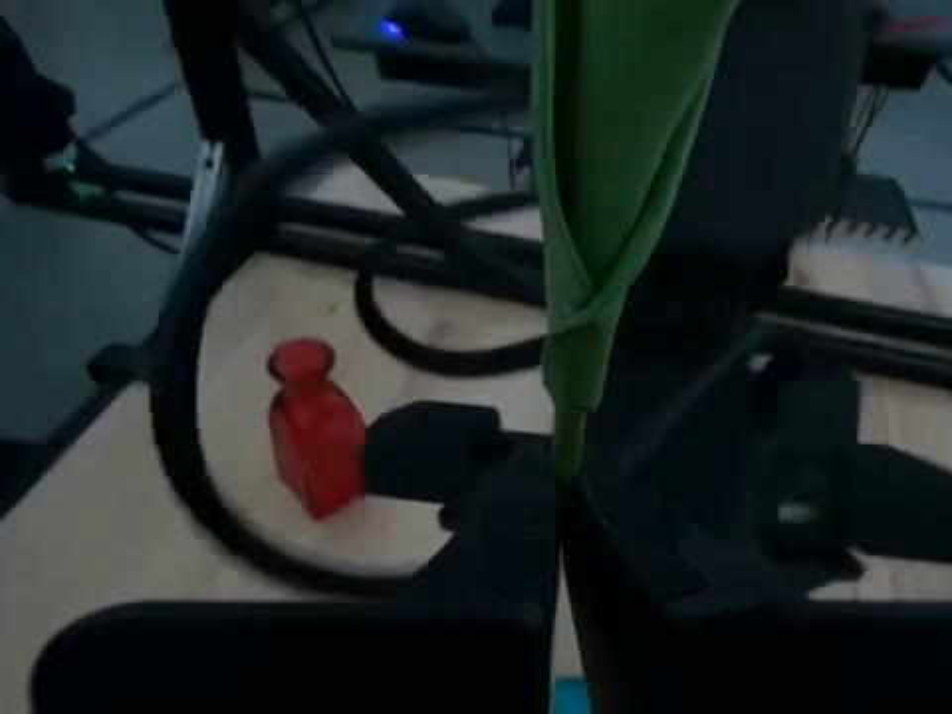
<question>The red vase — how wide is it in reality?
a. 3.7 centimetres b. 7.6 centimetres c. 5.3 centimetres d. 2.6 centimetres</question>
<answer>c. 5.3 centimetres</answer>
<question>How far off is the folded green leaf from whoever took this picture?
a. 2.4 centimetres b. 7.9 centimetres c. 4.4 centimetres d. 14.2 centimetres</question>
<answer>b. 7.9 centimetres</answer>
